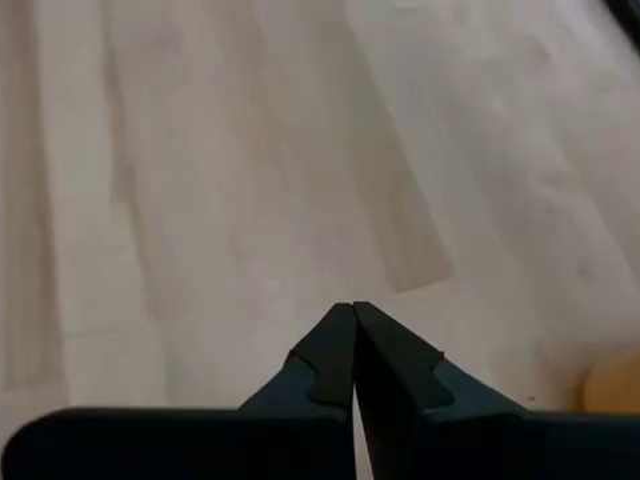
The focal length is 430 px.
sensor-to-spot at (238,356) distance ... 23.2 centimeters
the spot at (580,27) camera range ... 43.1 centimeters
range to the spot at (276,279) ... 25.5 centimeters
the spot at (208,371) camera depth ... 22.6 centimeters
